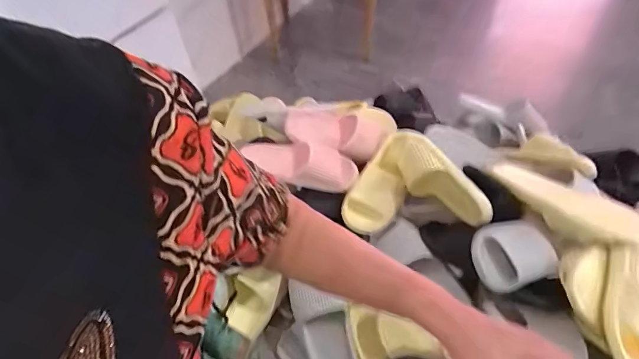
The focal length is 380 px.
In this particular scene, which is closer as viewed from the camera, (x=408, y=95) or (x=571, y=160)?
(x=571, y=160)

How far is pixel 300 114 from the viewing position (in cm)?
89.3

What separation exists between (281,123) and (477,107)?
621 millimetres

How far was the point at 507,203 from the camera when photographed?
29.23 inches

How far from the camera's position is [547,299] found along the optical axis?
629mm

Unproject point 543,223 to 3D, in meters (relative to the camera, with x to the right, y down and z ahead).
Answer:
(0.433, 0.085, 0.725)

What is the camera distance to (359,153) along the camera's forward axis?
0.864 metres

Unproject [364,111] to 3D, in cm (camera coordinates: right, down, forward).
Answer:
(11.3, -17.1, 94.9)

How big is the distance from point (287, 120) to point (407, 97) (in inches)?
17.53

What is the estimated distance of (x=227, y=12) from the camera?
61.56 inches

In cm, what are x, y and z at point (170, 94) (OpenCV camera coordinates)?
(-9.0, -5.1, 22.5)

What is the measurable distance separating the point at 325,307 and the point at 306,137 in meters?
0.370

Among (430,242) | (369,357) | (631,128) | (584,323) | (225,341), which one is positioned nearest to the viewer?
(225,341)

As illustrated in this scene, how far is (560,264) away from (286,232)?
52.4 centimetres

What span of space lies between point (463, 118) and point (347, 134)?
517 millimetres

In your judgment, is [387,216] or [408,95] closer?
[387,216]

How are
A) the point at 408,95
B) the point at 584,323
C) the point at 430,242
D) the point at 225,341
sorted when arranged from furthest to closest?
1. the point at 408,95
2. the point at 430,242
3. the point at 584,323
4. the point at 225,341

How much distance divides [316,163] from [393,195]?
18.6 cm

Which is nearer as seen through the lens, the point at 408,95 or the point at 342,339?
the point at 342,339

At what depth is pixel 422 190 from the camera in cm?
79.1

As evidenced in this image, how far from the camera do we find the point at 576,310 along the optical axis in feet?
1.926

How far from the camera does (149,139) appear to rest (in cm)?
20.9

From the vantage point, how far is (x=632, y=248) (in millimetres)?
635
